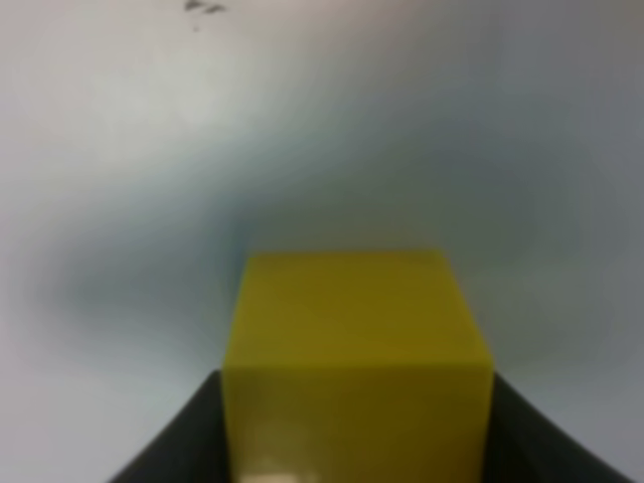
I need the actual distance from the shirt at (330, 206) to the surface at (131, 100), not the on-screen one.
I can't spot any shirt.

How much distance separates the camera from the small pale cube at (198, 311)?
I can't find the small pale cube in this picture.

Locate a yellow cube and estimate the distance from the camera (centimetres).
(357, 322), 10 cm

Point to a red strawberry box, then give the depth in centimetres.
I can't see the red strawberry box here.

